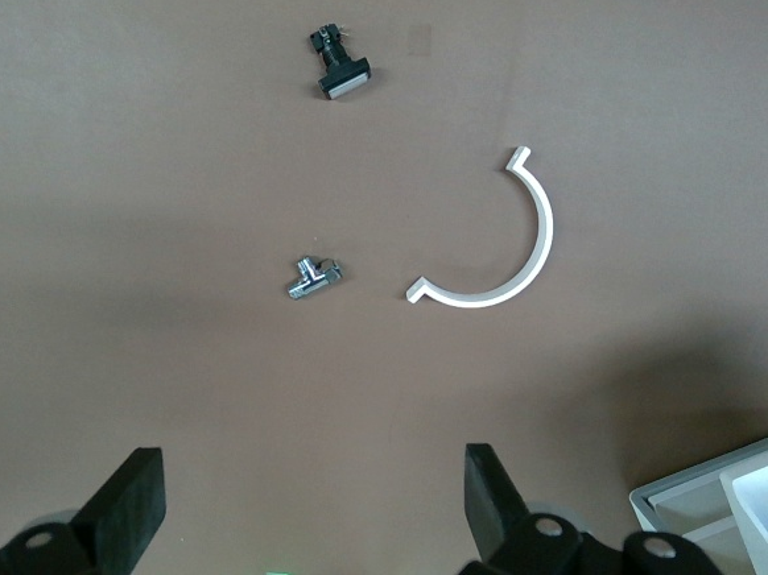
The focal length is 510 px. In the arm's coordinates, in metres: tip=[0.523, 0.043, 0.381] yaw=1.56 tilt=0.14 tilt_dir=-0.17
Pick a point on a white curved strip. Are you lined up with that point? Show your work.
White curved strip: at (422, 288)
Spot straight below the gripper: (348, 241)
Error right in the picture ≈ 0.078 m
Error up in the picture ≈ -0.047 m
Picture right, in the arm's axes = (cos(yaw), sin(yaw)) = (cos(1.56), sin(1.56)) = (0.011, 1.000)
Picture up, in the arm's axes = (-sin(yaw), cos(yaw)) = (-1.000, 0.011)
Move = error right · picture right + error up · picture up = 0.078 · (0.011, 1.000) + (-0.047) · (-1.000, 0.011) = (0.048, 0.077) m
Goal = tip + move = (0.523, 0.043) + (0.048, 0.077) = (0.571, 0.120) m
Distance to move = √(0.048² + 0.077²) = 0.091 m
Lined up (within 0.02 m)? 0.091 ≥ 0.02, so no
